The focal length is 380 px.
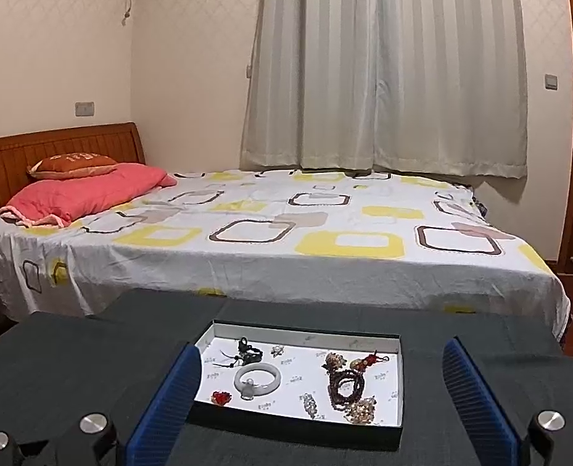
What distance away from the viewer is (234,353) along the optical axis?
1.974 feet

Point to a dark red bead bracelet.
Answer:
[346,385]

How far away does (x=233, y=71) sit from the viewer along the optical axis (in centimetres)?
222.0

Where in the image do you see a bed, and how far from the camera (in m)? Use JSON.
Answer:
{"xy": [256, 246], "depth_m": 0.936}

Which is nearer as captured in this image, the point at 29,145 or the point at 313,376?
the point at 313,376

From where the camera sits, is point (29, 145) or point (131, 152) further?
point (131, 152)

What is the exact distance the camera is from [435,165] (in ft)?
6.455

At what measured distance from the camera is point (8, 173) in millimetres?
1427

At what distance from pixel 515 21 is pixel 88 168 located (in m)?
2.403

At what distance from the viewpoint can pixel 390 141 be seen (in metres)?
2.031

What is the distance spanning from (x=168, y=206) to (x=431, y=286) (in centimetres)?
109.2

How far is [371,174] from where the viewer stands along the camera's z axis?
210.8 centimetres

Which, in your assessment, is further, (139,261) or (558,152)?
(558,152)

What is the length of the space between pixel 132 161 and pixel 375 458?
2454mm

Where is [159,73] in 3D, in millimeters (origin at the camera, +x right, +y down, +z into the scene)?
(-889, -1089, 2334)

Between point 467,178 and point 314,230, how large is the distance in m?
1.398

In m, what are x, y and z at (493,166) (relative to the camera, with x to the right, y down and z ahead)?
(1.170, -0.393, 1.898)

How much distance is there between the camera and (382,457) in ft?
1.223

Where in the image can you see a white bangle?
[258, 380]

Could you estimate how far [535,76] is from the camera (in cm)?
173.4
